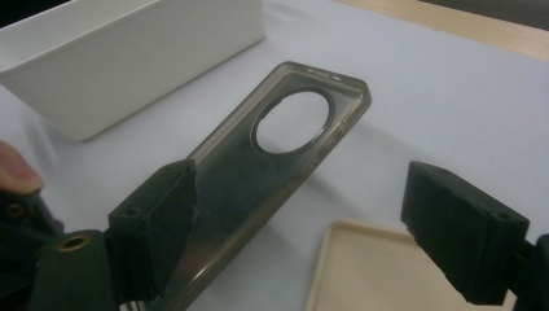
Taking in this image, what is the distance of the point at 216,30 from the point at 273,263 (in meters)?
0.26

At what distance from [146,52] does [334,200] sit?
23.0 centimetres

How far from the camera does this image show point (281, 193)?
0.15 meters

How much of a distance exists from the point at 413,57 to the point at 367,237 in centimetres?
21.5

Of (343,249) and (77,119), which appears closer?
(343,249)

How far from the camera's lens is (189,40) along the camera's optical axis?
301 millimetres

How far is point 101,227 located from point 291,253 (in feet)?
0.52

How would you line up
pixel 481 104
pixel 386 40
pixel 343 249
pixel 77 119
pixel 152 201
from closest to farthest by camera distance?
pixel 152 201
pixel 343 249
pixel 481 104
pixel 77 119
pixel 386 40

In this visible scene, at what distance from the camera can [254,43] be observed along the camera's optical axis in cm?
36.6

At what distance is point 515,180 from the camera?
0.20m

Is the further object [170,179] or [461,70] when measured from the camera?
[461,70]

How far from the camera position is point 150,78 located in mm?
297

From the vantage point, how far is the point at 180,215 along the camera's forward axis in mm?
81

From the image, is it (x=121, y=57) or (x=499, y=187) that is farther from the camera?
(x=121, y=57)

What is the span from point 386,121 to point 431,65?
9.6 cm

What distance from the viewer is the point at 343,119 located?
160 millimetres

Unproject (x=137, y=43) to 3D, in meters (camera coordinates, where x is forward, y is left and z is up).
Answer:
(0.269, 0.131, 0.108)

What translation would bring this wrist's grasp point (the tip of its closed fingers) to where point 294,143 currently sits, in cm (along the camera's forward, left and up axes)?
(14.1, -0.9, 1.7)

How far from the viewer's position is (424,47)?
1.024ft

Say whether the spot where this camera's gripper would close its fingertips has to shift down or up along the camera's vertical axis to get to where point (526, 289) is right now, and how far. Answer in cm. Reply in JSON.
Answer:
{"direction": "down", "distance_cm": 2.3}

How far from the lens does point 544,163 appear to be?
20.6 cm

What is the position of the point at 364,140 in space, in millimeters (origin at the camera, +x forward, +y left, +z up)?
(244, -78, 13)

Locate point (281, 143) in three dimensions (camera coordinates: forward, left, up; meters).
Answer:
(0.256, -0.007, 0.011)

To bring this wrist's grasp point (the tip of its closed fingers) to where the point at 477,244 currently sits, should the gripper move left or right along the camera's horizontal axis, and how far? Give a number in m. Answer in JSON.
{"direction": "right", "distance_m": 0.041}

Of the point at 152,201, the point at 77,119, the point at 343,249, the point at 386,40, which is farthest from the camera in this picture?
the point at 386,40

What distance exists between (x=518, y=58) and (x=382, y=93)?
0.460 ft

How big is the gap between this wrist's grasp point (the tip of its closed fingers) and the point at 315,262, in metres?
0.10
